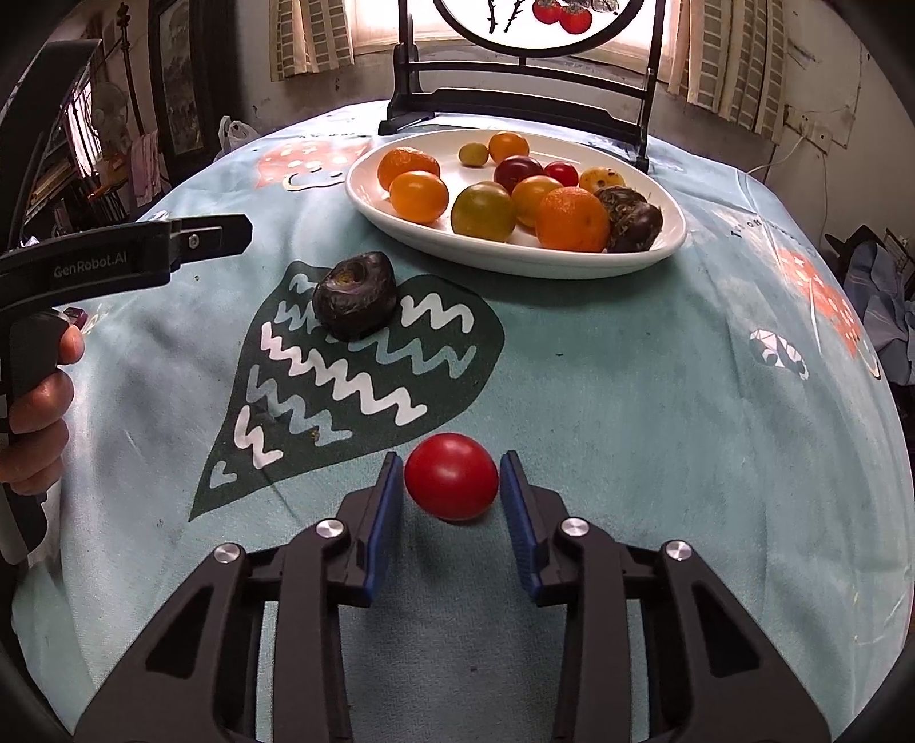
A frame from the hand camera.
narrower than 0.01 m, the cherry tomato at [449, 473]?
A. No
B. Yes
A
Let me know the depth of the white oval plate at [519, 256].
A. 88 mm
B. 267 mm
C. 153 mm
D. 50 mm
C
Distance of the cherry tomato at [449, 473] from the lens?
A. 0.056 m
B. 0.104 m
B
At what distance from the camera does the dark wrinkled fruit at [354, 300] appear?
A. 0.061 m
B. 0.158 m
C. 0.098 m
B
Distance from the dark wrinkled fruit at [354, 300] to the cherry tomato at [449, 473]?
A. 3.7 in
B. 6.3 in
A
